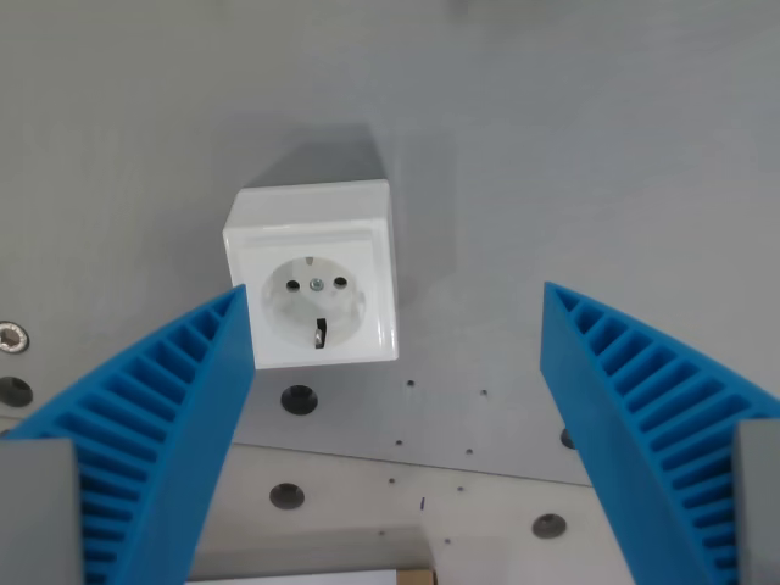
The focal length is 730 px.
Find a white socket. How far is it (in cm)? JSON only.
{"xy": [310, 246], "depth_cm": 27.1}
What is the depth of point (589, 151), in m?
0.30
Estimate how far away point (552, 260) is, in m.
0.33
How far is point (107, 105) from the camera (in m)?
0.29
